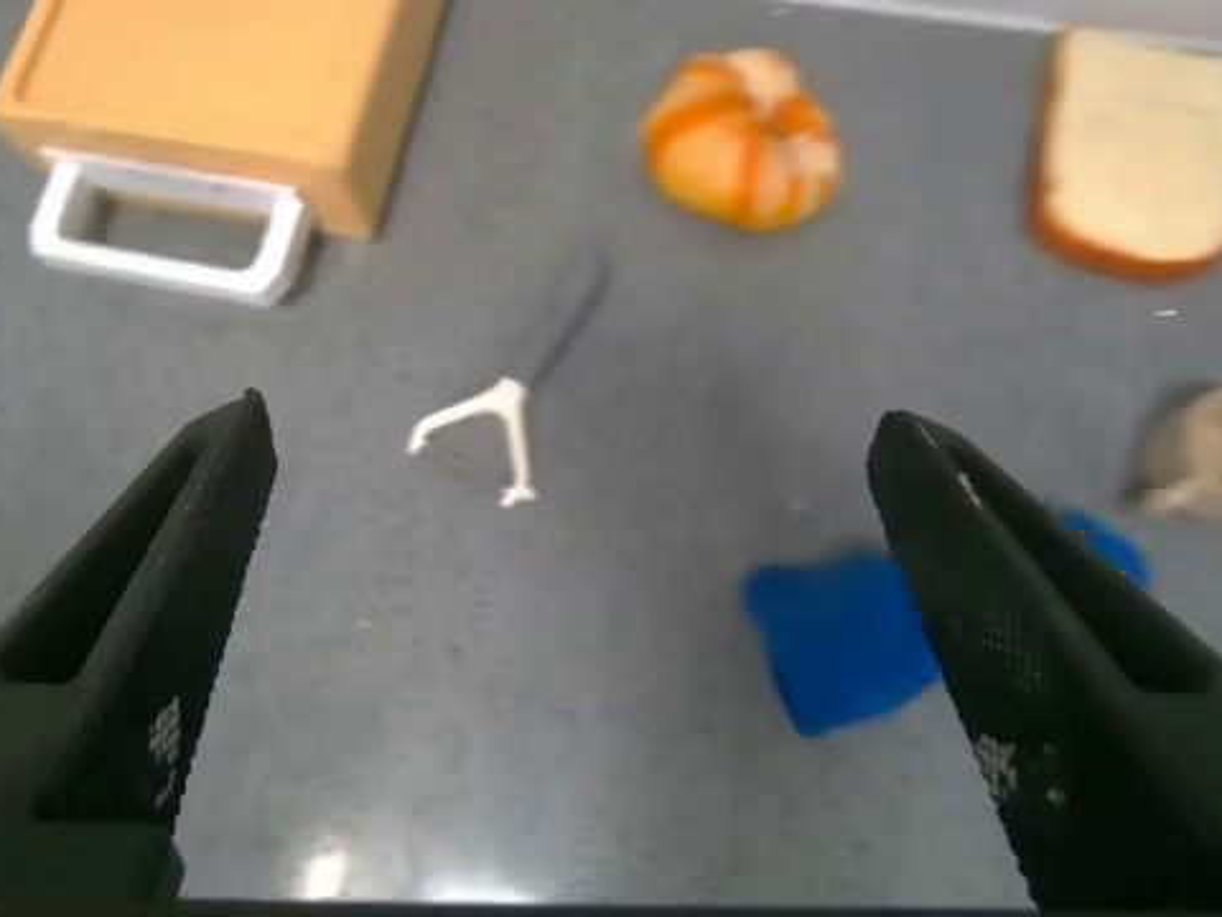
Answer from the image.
Which way in the image, up or down, should the robot move the blue cloth located at [833, 612] to put it at the handle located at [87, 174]?
up

Consider the blue cloth located at [833, 612]. Is the handle to its right or its left in the image?
left

The handle narrower than 120 mm?
yes

